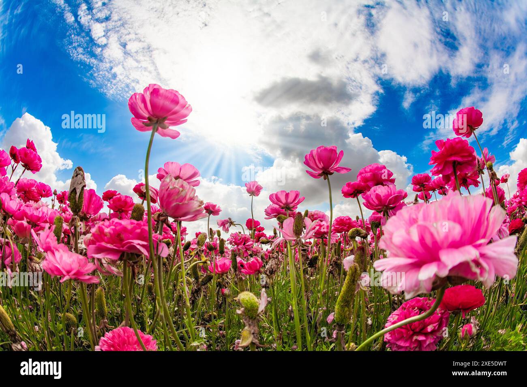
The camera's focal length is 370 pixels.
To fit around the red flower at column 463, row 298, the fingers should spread 5.5 cm.
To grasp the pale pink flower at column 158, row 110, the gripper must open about 6.9 cm.
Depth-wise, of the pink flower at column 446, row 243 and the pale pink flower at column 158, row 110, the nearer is the pink flower.
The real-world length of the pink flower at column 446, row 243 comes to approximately 10.2 cm.
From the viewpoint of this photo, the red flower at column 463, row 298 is 46.3 cm away.
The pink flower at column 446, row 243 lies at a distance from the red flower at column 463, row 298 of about 25.9 cm.
